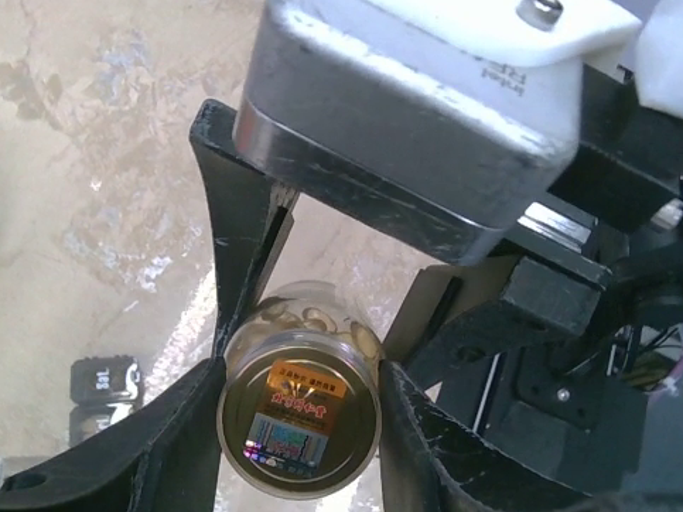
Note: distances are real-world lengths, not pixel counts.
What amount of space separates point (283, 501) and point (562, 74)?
0.342m

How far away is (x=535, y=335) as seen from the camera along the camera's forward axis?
0.442 ft

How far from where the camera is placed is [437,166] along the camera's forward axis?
0.069 m

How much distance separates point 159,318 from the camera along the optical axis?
37.8 cm

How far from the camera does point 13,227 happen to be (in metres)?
0.379

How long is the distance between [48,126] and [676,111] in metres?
0.444

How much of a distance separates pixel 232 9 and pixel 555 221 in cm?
46.1

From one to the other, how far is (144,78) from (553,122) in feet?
1.481

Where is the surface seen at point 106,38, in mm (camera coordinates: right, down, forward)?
(-196, -180, 461)

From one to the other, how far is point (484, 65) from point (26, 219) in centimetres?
39.8

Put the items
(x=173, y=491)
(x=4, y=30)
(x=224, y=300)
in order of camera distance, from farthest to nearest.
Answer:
(x=4, y=30), (x=224, y=300), (x=173, y=491)

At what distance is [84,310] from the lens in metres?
0.368

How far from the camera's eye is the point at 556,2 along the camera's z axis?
2.74 inches

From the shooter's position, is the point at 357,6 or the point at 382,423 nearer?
the point at 357,6

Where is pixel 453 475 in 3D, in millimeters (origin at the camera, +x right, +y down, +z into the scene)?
(15, 30, 74)

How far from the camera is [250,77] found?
71 millimetres

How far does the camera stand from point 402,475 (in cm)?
9.9

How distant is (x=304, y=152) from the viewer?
7.4cm

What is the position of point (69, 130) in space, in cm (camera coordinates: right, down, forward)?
(-20.7, -9.5, 41.9)

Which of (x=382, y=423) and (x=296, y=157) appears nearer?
(x=296, y=157)

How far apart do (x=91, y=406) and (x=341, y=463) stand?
250 millimetres

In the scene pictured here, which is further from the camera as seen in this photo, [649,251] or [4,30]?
[4,30]

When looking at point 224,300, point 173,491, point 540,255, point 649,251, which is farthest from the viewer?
point 649,251
